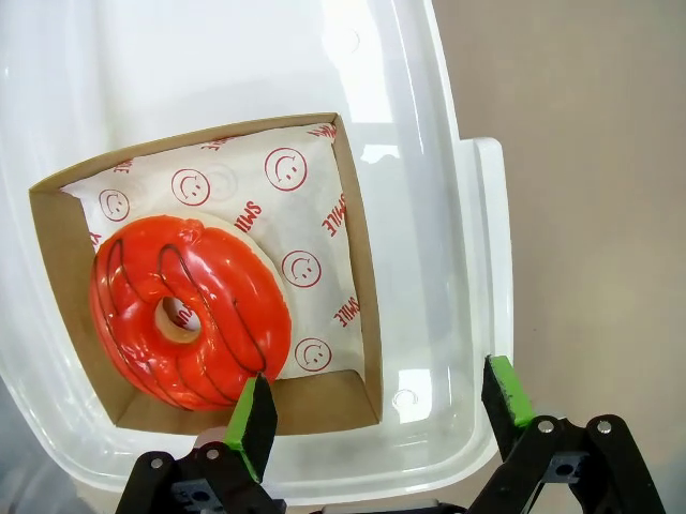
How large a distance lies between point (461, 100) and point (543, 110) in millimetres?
41

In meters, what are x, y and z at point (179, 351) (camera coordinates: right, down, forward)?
(-0.068, 0.038, 0.151)

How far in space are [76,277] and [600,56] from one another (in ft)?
0.904

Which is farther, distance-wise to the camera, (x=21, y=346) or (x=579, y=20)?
(x=21, y=346)

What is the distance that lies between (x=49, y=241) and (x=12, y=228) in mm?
62

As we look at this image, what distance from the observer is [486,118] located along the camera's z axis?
0.507 ft

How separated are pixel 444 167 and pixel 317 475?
6.71 inches

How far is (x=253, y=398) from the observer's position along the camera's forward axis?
0.398 feet

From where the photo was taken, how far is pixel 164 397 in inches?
6.03

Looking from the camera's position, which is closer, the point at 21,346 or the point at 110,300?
the point at 110,300

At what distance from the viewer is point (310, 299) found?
17.1 cm

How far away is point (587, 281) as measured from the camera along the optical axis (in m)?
0.178

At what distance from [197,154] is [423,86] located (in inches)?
3.83

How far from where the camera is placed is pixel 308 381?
182mm

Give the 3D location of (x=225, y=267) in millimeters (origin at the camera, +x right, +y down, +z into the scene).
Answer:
(-43, 2, 140)

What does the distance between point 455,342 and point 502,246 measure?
0.172ft

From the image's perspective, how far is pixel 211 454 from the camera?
94 millimetres

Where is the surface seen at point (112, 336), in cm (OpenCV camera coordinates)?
(-9.9, 3.2, 14.6)

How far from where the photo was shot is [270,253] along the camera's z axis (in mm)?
164

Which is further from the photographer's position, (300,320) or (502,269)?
(300,320)

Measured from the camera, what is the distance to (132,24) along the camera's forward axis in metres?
0.137
